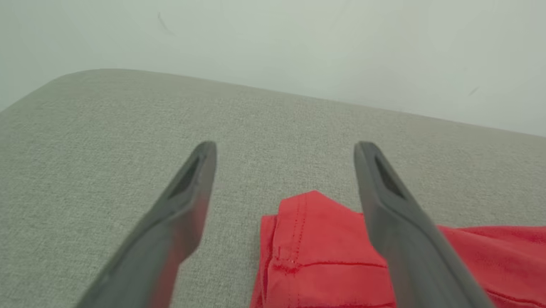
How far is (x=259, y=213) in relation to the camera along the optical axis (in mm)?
262

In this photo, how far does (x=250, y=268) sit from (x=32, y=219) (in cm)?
15.3

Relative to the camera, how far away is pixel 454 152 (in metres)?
0.374

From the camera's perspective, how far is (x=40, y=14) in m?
0.574

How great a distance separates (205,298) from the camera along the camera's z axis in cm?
21.0

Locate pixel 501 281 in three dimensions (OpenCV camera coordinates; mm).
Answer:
(146, 82, 224)

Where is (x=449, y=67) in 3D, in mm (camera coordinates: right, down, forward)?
(306, -149, 579)

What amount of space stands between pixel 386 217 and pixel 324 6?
20.75 inches

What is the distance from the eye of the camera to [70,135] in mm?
319

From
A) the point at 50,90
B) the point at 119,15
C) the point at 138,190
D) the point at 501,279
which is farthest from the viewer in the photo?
the point at 119,15

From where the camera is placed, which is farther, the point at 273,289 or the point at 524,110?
the point at 524,110

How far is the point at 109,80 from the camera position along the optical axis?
0.423 metres

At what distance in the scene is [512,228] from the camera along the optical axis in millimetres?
267

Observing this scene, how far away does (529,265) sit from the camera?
226mm

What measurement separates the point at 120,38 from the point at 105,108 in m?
0.289

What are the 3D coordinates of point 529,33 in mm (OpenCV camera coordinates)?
(427, -198, 539)

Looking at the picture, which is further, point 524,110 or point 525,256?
point 524,110

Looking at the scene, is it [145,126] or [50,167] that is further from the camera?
[145,126]

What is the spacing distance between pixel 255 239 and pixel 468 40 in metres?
0.520

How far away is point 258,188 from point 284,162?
0.138 feet

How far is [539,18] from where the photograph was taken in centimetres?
52.4

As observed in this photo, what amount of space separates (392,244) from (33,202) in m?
0.264

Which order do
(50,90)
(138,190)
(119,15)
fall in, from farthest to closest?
(119,15)
(50,90)
(138,190)
